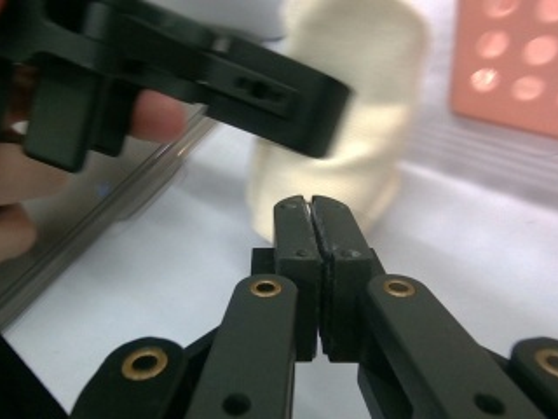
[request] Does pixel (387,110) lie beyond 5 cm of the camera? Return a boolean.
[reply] True
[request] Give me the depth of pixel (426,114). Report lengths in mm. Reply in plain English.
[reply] From the lens, pixel (426,114) is about 172 mm away.
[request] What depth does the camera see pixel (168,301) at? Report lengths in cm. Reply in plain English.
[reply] The range from the camera to pixel (168,301) is 14.6 cm.
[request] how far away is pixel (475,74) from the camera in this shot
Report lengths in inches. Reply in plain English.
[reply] Seen from the camera, pixel (475,74) lies at a depth of 5.7 in.
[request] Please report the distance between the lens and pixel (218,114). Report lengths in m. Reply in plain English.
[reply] Pixel (218,114) sits 0.105 m from the camera.
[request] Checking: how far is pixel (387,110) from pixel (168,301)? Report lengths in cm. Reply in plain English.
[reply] Measured point to point, pixel (387,110) and pixel (168,301) are 10.4 cm apart.
